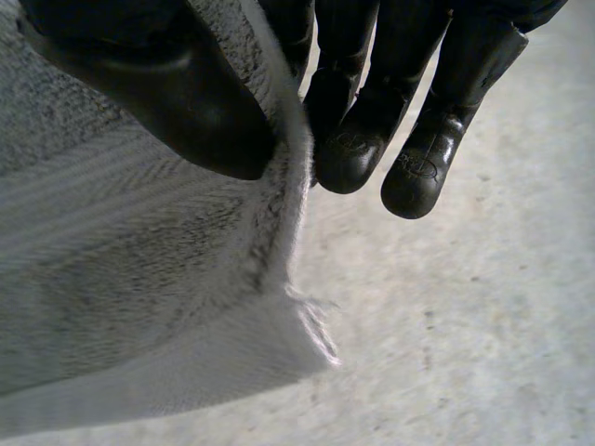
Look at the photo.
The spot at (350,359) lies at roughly 0.56m from the camera.
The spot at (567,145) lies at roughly 0.76m from the camera.
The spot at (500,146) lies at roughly 0.72m from the camera.
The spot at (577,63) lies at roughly 0.82m from the camera.
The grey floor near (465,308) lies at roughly 0.62m from the camera.
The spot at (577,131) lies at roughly 0.78m from the camera.
